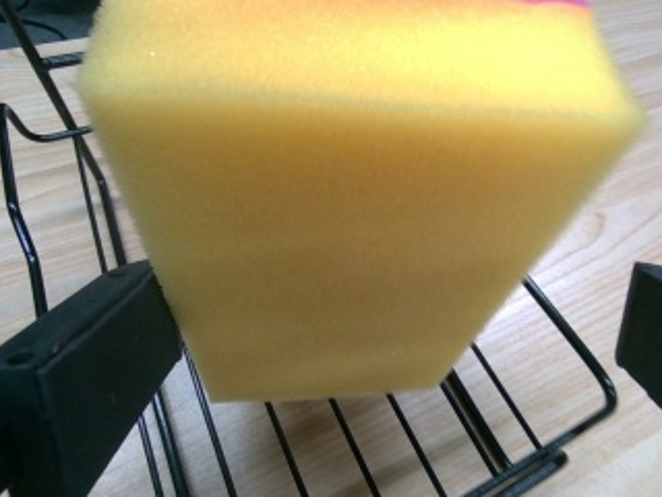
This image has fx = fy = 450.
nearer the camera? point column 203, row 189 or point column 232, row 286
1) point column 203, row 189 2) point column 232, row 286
1) point column 203, row 189
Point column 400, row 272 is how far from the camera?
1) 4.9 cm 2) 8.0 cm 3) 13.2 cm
2) 8.0 cm
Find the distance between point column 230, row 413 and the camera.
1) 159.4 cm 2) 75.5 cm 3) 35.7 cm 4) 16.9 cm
4) 16.9 cm
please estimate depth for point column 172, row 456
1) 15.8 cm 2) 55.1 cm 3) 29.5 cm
1) 15.8 cm
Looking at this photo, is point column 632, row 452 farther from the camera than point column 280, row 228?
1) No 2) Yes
2) Yes
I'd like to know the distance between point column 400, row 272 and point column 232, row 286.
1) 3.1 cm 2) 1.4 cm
1) 3.1 cm
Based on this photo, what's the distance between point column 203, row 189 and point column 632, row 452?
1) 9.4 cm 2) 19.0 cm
2) 19.0 cm
